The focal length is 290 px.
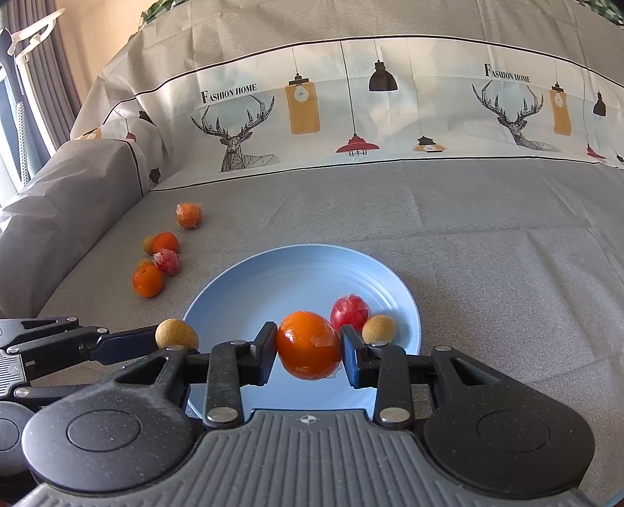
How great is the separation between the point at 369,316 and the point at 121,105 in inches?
28.64

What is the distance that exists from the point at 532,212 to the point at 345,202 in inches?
10.39

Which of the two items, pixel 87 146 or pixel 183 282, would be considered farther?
pixel 87 146

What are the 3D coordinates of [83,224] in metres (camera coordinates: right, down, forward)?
(-0.364, -0.060, 0.365)

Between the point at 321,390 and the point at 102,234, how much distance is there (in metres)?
0.446

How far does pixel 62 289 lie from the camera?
0.310m

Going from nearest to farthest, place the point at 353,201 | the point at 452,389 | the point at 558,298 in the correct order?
1. the point at 452,389
2. the point at 558,298
3. the point at 353,201

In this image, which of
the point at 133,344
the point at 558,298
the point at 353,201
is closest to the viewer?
the point at 133,344

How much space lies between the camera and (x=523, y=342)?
0.188 meters

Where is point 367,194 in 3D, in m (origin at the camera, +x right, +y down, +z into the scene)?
(0.081, -0.094, 0.392)

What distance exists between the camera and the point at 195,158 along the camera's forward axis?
593 millimetres

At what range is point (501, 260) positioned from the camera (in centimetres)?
25.9

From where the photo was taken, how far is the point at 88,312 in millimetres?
299

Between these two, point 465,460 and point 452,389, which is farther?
point 452,389

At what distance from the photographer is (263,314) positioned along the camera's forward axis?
26.2 cm

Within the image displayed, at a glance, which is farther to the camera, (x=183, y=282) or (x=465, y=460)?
(x=183, y=282)

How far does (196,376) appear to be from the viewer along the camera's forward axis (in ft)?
0.285

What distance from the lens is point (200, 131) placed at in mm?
575

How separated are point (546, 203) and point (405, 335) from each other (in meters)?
0.318

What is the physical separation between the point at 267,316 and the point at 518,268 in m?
0.257

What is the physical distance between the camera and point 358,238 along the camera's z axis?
32.6cm

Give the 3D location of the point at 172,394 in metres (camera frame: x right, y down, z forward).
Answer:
(-0.036, 0.035, 0.065)

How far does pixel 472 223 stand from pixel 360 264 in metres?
0.162
